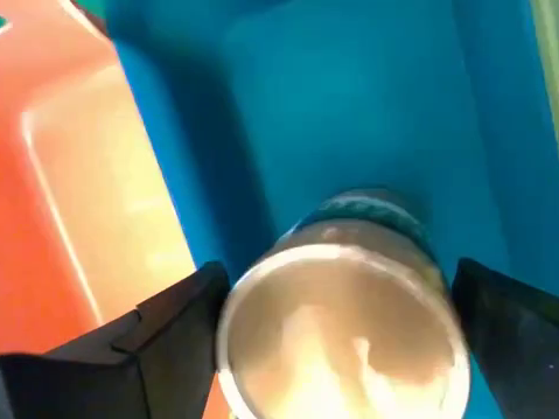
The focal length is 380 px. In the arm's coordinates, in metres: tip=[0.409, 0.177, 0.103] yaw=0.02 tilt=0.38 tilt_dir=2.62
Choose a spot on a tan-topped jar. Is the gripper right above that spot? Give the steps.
Tan-topped jar: pixel (336, 327)
Where the gripper would land: (340, 280)
Error right in the picture ~ 0.006 m
Error up in the picture ~ 0.000 m
Picture right, in the arm's axes = (cos(yaw), sin(yaw)) = (cos(0.02), sin(0.02)) = (1.000, 0.020)
Picture up, in the arm's axes = (-sin(yaw), cos(yaw)) = (-0.020, 1.000)
Move = error right * picture right + error up * picture up = 0.006 * (1.000, 0.020) + 0.000 * (-0.020, 1.000) = (0.006, 0.000) m
New position = tip + move = (0.409, 0.177) + (0.006, 0.000) = (0.415, 0.177) m
Distance to move = sqrt(0.006**2 + 0.000**2) = 0.006 m
Lined up (within 0.02 m)? 0.006 < 0.02, so yes
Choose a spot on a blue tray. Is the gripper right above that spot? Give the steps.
Blue tray: pixel (372, 105)
Where the gripper would land: (340, 280)
Error right in the picture ~ -0.006 m (as if seen from straight overhead; perspective puts the point's pixel right of the landing spot)
Error up in the picture ~ 0.059 m
Picture right, in the arm's axes = (cos(yaw), sin(yaw)) = (cos(0.02), sin(0.02)) = (1.000, 0.020)
Picture up, in the arm's axes = (-sin(yaw), cos(yaw)) = (-0.020, 1.000)
Move = error right * picture right + error up * picture up = -0.006 * (1.000, 0.020) + 0.059 * (-0.020, 1.000) = (-0.007, 0.059) m
New position = tip + move = (0.409, 0.177) + (-0.007, 0.059) = (0.402, 0.236) m
Distance to move = sqrt((-0.007)**2 + 0.059**2) = 0.059 m
Lined up (within 0.02 m)? 0.059 >= 0.02, so no
